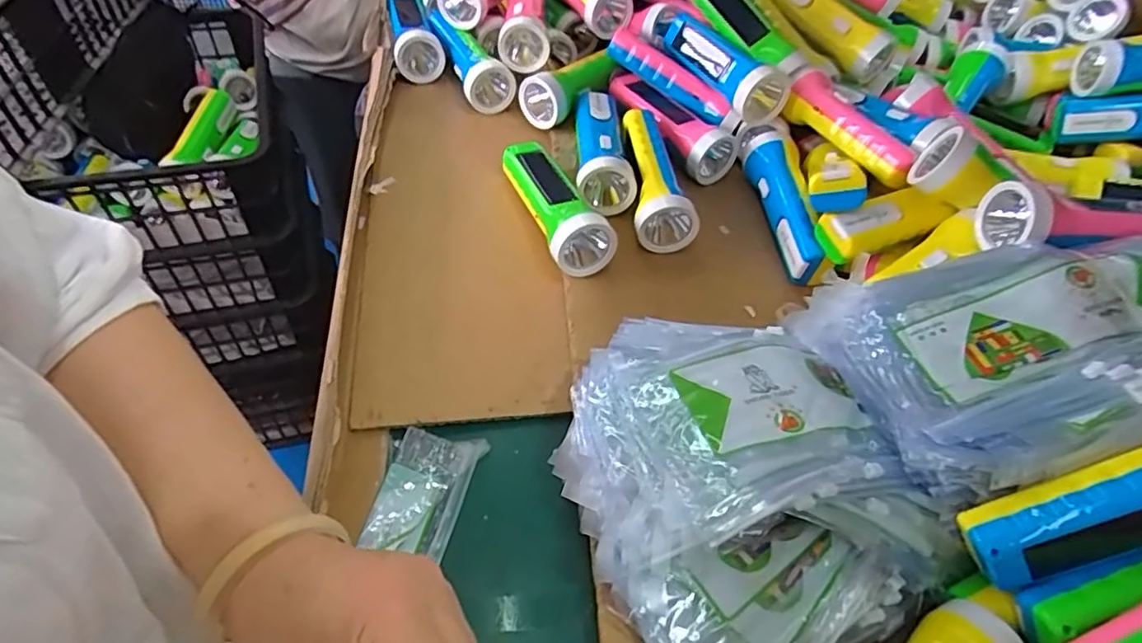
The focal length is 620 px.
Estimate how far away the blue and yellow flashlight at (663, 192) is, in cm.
59.4
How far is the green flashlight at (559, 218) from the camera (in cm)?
56.1
